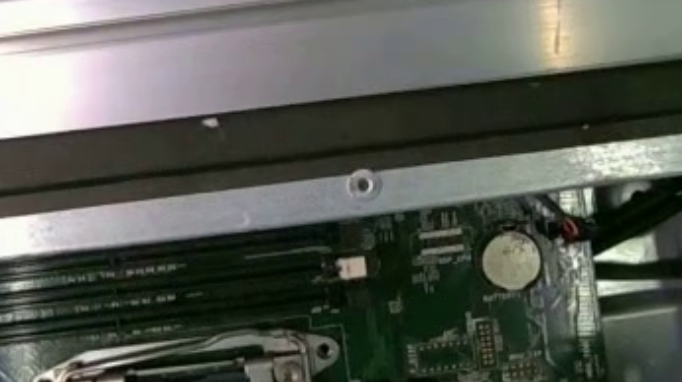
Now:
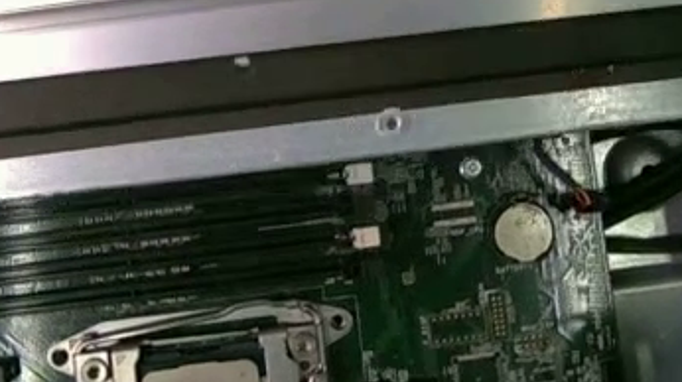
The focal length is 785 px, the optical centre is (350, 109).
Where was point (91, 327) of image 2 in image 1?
[76, 357]
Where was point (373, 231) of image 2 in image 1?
[359, 261]
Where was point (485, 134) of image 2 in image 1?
[459, 195]
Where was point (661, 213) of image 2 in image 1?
[651, 238]
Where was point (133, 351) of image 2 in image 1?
[118, 381]
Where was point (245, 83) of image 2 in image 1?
[216, 145]
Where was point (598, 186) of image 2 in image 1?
[586, 212]
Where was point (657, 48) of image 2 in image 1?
[633, 107]
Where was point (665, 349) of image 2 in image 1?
[654, 376]
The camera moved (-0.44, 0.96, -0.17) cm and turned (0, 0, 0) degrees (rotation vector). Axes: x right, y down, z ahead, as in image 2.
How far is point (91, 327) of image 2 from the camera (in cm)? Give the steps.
Match in image 1: (76, 357)
Lens distortion: small
With the camera's turn undone = (76, 357) rotated by (0, 0, 0) degrees = (76, 357)
Parallax in y = 357 - 327 = 30 px
Pixels from centre = 357 - 109 = 248 px
Depth = (focal length * move down - pixels from centre * move ahead) / parallax = (785 * 0.96 - 248 * (-0.17)) / 30 = (753.6 - (-42.16)) / 30 = 795.76 / 30 = 26.5 cm
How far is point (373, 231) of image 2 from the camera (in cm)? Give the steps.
Match in image 1: (359, 261)
Lens distortion: small
With the camera's turn undone = (359, 261) rotated by (0, 0, 0) degrees = (359, 261)
Parallax in y = 261 - 231 = 30 px
Pixels from centre = 261 - 109 = 152 px
Depth = (focal length * move down - pixels from centre * move ahead) / parallax = (785 * 0.96 - 152 * (-0.17)) / 30 = (753.6 - (-25.84)) / 30 = 779.44 / 30 = 26.0 cm
